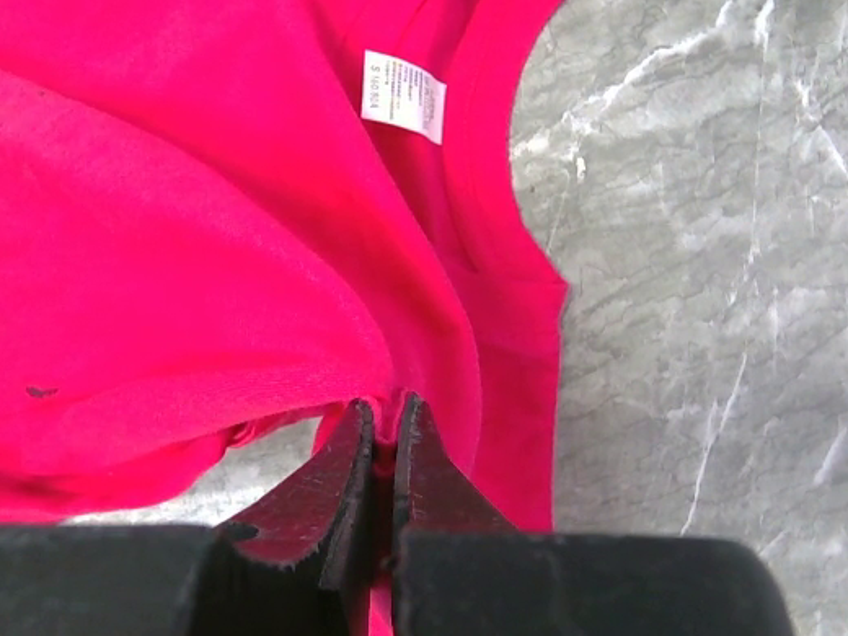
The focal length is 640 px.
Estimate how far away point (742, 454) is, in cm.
25.4
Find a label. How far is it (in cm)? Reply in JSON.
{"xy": [403, 95], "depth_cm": 25.2}
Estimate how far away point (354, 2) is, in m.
0.254
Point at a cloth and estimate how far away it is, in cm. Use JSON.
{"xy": [157, 248], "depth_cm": 24.6}
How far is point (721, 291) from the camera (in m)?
0.255
